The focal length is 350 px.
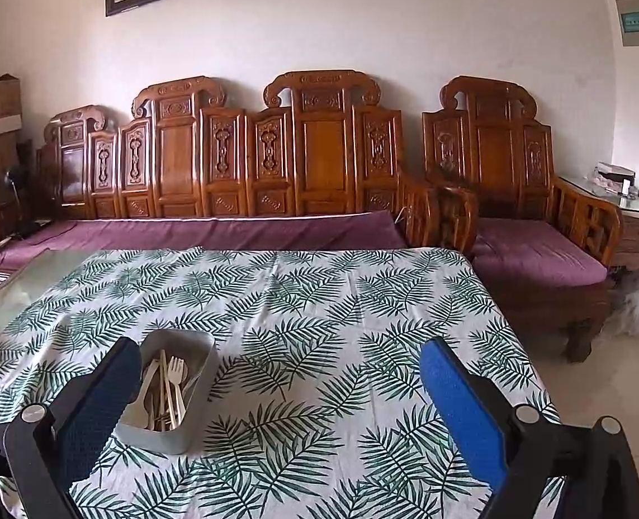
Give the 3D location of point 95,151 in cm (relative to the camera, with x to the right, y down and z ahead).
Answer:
(-121.4, -59.4, 153.2)

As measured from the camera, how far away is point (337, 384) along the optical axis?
0.51 m

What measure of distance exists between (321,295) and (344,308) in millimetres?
70

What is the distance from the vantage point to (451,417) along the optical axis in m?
0.10

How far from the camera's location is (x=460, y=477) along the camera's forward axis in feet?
1.13

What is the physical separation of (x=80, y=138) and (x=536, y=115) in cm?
246.3

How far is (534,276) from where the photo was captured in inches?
38.64

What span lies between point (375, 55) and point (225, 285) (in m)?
1.25

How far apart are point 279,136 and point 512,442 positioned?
5.077ft

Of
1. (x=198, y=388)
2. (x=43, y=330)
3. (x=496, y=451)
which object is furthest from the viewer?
(x=43, y=330)

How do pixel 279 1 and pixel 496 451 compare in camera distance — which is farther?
pixel 279 1

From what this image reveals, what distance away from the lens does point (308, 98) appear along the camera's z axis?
1.43 metres

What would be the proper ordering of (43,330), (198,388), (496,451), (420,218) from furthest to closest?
(420,218)
(43,330)
(198,388)
(496,451)

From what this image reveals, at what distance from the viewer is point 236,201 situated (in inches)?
61.13

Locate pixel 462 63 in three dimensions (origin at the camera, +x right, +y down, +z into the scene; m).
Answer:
(0.707, -0.907, 1.344)

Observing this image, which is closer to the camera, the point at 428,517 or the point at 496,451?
the point at 496,451

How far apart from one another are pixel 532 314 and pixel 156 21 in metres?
2.11

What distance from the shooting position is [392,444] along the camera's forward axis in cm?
40.3

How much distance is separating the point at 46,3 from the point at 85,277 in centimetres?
201.4

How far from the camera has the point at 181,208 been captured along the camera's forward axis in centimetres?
157.4

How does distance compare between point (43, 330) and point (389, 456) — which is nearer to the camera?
point (389, 456)

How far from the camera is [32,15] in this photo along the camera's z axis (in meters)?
1.20

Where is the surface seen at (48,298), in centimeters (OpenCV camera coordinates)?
(-69.3, 11.1, 68.4)
